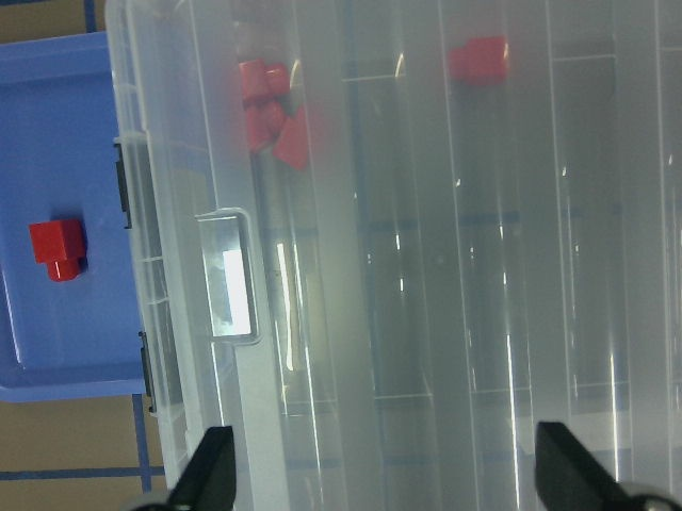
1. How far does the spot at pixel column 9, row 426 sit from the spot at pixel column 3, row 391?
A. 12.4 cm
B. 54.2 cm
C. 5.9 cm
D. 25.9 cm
C
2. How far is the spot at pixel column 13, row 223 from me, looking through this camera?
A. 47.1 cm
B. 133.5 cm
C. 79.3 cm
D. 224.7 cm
A
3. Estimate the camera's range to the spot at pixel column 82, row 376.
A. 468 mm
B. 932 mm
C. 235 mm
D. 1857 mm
A
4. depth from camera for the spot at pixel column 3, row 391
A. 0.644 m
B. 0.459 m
B
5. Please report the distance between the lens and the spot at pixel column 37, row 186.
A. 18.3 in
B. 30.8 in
A
